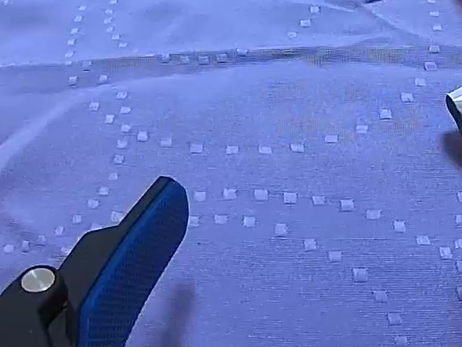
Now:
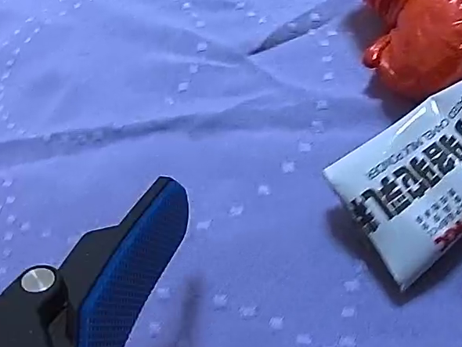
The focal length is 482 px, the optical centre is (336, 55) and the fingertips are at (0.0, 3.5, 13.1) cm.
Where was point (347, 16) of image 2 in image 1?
out of view
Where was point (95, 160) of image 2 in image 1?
[219, 79]
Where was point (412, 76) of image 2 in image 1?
out of view
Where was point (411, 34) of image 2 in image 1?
out of view
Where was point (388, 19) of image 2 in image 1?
out of view
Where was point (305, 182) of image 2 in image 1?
[422, 110]
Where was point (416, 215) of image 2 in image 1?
out of view
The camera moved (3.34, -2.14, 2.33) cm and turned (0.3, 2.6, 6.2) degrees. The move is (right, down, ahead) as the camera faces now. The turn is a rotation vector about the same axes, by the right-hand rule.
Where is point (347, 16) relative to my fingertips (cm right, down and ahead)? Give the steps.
Match in image 1: out of view, so can't triangulate
Depth by eye ≈ 18.9 cm
Right of the camera = (x − centre x) × depth / focal length = (347 − 336) × 18.9 / 482 = 0.4 cm
Down from the camera = (y − centre y) × depth / focal length = (16 − 55) × 18.9 / 482 = -1.5 cm
Offset = (right, down, depth) − fingertips = (0.4, -1.5, 18.9) − (0.0, 3.5, 13.1) = (0.4, -5.0, 5.8) cm
Between the fingers? no
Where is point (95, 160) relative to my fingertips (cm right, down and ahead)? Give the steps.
Match in image 1: (219, 79)
Lens distortion: too large to triangulate
Depth by eye ≈ 14.8 cm
Right of the camera ≈ -8.3 cm
Down from the camera ≈ 3.6 cm
Offset = (right, down, depth) − fingertips = (-8.3, 3.6, 14.8) − (0.0, 3.5, 13.1) = (-8.3, 0.1, 1.7) cm
Between the fingers? no
